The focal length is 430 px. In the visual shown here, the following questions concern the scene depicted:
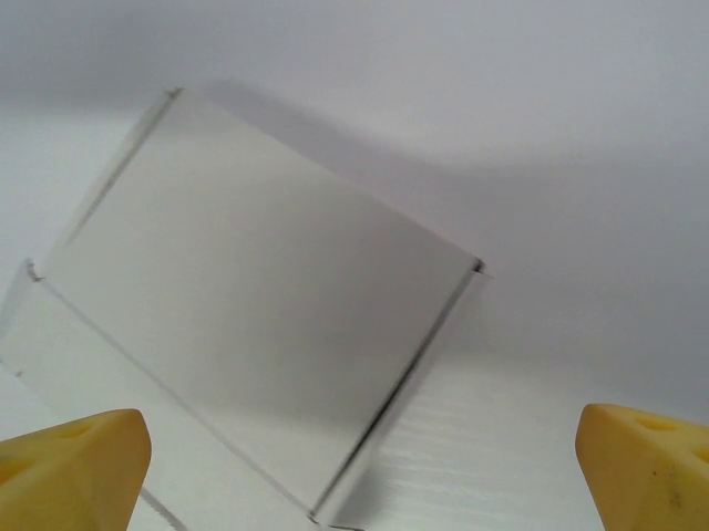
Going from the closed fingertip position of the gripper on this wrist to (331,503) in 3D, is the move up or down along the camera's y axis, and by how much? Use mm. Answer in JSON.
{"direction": "down", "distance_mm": 60}

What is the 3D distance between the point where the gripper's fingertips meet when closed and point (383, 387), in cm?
8.7

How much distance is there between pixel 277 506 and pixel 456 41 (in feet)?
0.738

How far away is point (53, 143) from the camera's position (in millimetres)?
243

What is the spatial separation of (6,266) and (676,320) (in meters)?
0.318

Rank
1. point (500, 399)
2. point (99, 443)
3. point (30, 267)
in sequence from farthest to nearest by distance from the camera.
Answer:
point (30, 267), point (500, 399), point (99, 443)

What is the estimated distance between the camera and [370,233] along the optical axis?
7.65 inches

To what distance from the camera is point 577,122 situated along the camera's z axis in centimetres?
18.8

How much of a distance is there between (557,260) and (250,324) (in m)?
0.135

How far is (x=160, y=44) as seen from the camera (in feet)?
0.801

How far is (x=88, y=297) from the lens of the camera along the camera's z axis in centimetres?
21.5

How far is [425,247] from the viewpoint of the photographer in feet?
0.617

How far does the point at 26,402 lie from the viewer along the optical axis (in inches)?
8.23

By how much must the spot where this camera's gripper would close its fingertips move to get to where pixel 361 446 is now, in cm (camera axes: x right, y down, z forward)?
(0.1, 3.8, 8.1)

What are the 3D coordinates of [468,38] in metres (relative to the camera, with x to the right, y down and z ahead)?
(0.054, -0.109, 0.207)

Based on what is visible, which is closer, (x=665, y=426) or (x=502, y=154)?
(x=665, y=426)

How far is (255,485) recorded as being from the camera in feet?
0.589

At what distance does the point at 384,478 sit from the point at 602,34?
0.707ft

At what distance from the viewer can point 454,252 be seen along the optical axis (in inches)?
7.30

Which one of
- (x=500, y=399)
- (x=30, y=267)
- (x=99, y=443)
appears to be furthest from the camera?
(x=30, y=267)

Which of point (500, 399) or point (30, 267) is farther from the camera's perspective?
point (30, 267)

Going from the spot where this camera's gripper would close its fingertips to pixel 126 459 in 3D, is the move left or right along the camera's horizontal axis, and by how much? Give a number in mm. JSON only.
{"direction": "left", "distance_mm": 48}

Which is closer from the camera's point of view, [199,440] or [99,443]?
[99,443]

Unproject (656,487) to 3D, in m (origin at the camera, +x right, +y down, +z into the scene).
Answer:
(0.050, 0.037, 0.072)

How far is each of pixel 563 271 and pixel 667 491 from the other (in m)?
0.116

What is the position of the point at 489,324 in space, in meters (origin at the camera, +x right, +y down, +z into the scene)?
(0.054, 0.024, 0.176)

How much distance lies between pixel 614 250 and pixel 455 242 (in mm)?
63
